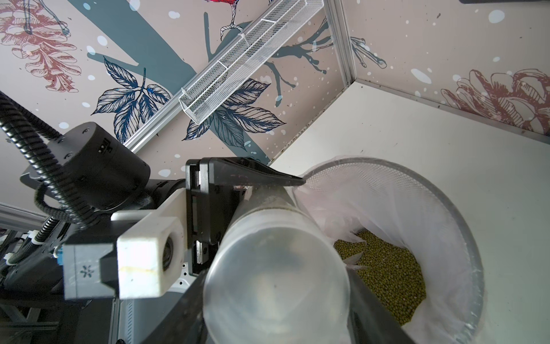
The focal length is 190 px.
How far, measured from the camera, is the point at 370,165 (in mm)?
281

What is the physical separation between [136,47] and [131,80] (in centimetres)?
7.5

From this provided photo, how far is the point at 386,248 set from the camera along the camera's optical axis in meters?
0.432

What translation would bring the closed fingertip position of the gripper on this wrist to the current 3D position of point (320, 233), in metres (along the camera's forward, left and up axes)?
(-0.014, -0.018, 0.026)

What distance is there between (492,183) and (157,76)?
0.819m

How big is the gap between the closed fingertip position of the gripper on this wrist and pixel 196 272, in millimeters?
116

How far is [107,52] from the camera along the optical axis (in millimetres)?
437

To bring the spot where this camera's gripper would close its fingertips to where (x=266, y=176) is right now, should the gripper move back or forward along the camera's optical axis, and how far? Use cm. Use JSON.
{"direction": "forward", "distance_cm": 7.1}

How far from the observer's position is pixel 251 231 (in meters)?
0.076

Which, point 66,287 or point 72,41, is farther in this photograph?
point 72,41

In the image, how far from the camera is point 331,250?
7.8cm

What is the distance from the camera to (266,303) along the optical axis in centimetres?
7.6

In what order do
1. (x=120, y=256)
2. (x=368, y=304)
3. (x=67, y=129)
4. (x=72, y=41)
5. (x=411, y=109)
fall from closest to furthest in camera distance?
(x=368, y=304), (x=120, y=256), (x=72, y=41), (x=67, y=129), (x=411, y=109)

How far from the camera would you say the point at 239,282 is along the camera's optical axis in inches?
2.99

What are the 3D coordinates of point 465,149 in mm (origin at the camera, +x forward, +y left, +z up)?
(463, -457, 45)

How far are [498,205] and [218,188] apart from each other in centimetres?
54.7

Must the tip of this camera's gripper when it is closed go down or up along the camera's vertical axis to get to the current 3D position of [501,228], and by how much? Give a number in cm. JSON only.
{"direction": "down", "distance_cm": 5.4}

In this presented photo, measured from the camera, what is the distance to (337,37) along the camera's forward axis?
2.242ft

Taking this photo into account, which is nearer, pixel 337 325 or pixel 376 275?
pixel 337 325

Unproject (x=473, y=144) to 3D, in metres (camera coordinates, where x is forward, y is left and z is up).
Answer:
(0.462, -0.474, 0.057)

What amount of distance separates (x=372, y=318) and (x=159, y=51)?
618 millimetres

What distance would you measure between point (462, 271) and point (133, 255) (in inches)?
11.03

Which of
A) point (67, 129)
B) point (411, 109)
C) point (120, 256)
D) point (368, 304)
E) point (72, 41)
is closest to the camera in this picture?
point (368, 304)

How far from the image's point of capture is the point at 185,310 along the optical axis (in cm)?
7.2

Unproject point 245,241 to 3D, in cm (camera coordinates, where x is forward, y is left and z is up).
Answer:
(7.5, 1.2, -2.6)

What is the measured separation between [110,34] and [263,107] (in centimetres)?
42.8

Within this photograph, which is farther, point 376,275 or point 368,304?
point 376,275
